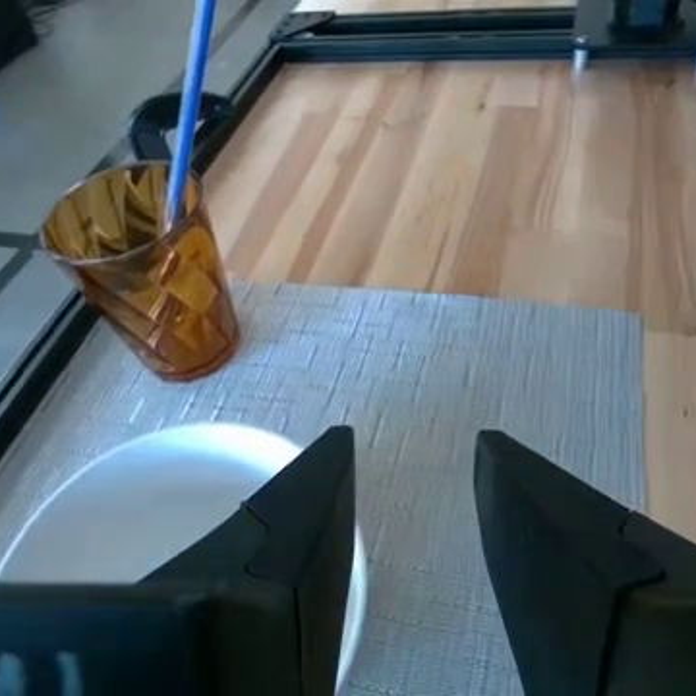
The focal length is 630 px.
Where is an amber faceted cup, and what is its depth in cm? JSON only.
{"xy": [142, 263], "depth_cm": 32.3}
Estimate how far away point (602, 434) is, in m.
0.340
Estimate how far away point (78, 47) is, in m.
3.303
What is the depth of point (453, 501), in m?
0.326
